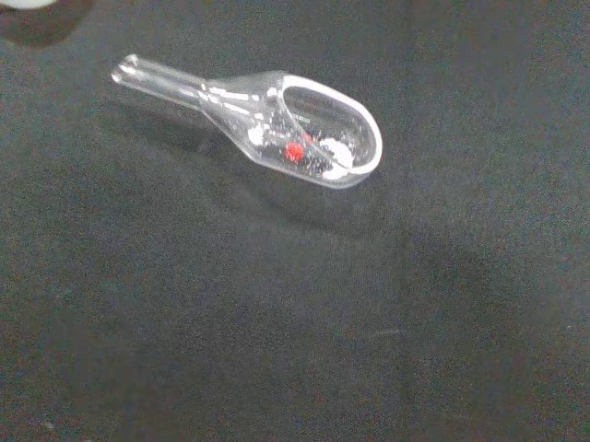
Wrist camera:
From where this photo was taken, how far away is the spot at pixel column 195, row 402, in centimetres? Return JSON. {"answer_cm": 18.3}
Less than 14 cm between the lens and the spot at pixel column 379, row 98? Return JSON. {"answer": false}
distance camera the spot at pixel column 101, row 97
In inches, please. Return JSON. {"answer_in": 9.0}
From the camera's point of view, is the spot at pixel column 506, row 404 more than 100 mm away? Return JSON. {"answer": true}
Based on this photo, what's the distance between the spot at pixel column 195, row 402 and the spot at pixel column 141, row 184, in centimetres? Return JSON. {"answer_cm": 8.4}
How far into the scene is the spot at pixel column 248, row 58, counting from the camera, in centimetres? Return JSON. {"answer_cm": 25.5}
